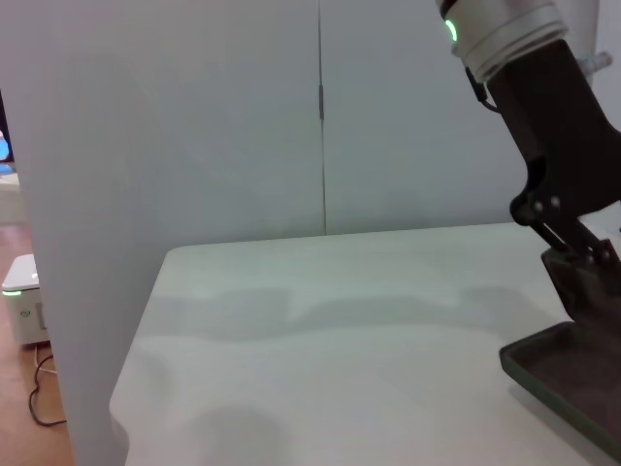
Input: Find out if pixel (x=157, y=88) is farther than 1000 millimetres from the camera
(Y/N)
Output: N
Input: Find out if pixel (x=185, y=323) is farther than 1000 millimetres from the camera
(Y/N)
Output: N
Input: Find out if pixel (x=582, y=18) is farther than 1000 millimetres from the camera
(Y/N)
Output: N
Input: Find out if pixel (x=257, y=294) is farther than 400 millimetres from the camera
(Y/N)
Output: Y
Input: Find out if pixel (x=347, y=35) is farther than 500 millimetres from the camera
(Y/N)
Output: Y
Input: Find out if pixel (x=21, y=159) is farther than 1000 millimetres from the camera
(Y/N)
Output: N
